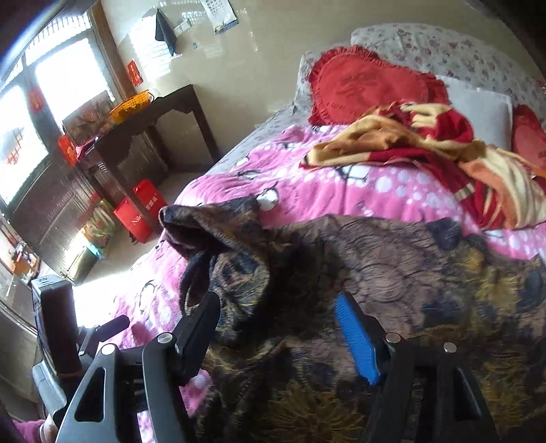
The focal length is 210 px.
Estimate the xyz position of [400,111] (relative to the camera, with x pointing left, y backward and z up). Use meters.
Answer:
(-0.217, -0.264, 0.227)

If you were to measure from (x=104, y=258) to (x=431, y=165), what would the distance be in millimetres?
2039

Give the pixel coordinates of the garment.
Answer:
[392, 273]

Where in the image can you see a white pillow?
(485, 112)

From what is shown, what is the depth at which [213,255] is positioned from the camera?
8.69 inches

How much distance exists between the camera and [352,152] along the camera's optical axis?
8.88 inches

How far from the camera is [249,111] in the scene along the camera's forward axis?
118.5cm

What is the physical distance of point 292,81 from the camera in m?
0.908

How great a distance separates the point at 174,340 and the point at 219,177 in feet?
1.026

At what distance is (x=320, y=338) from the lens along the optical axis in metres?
0.163

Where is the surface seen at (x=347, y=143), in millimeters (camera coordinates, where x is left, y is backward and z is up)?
(-87, -220, 116)

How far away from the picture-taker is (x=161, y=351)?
0.208 feet

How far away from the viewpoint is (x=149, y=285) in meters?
0.249

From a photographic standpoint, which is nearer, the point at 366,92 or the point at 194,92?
the point at 366,92

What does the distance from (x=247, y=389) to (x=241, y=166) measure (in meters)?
0.387

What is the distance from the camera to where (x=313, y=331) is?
0.168 meters

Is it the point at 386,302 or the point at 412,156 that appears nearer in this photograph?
the point at 386,302

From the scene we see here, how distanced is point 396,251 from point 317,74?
70.8 centimetres

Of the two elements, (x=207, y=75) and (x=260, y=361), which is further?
(x=207, y=75)
